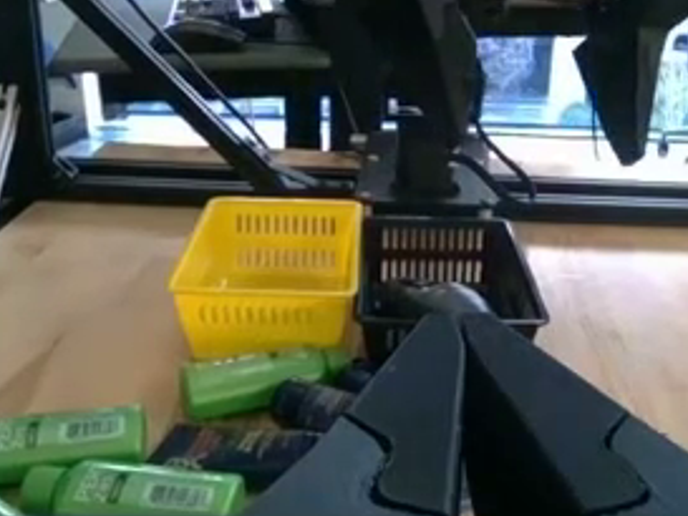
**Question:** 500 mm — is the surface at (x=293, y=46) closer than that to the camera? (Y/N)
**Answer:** N

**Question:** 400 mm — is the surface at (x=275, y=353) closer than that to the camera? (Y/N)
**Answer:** N

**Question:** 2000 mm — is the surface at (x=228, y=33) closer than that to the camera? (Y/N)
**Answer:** Y

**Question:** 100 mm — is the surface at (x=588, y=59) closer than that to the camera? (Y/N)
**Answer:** N

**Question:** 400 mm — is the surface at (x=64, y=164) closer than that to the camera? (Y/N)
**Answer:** N

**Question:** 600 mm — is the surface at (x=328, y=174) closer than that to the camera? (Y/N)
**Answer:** N

